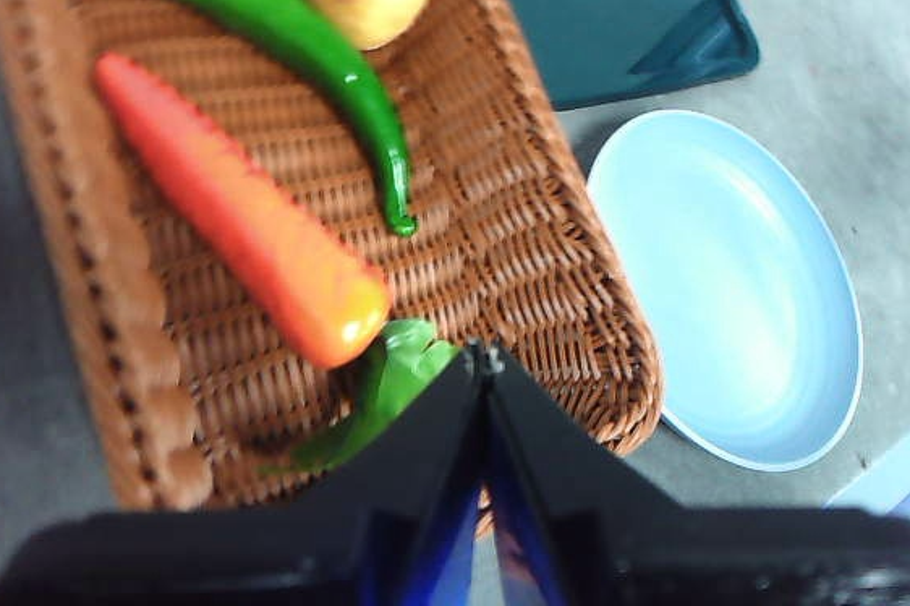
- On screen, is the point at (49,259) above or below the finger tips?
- above
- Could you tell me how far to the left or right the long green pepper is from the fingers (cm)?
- 7.9 cm to the left
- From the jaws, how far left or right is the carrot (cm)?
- 8.8 cm to the left
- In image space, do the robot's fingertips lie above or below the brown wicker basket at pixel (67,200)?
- below
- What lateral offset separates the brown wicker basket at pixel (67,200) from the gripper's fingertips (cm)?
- 11.8 cm to the left
